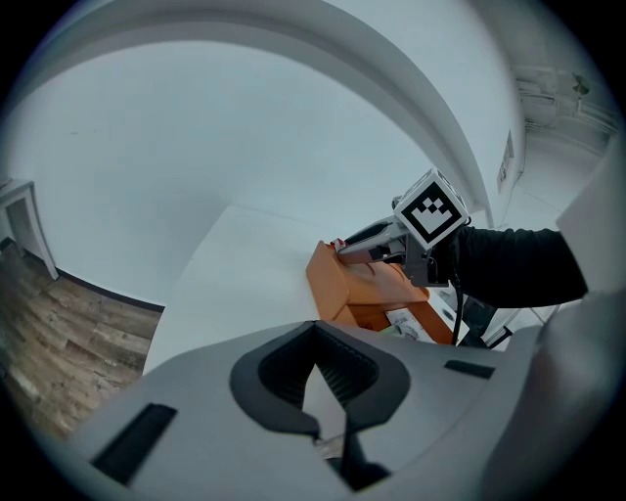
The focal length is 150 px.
In the comparison between pixel (251,310) and pixel (418,225), the closer to the camera is pixel (418,225).
In the comparison between pixel (424,289) and pixel (340,113), the closer to the camera is pixel (424,289).
In the comparison between pixel (437,159) and pixel (301,113), the closer to the camera is pixel (301,113).
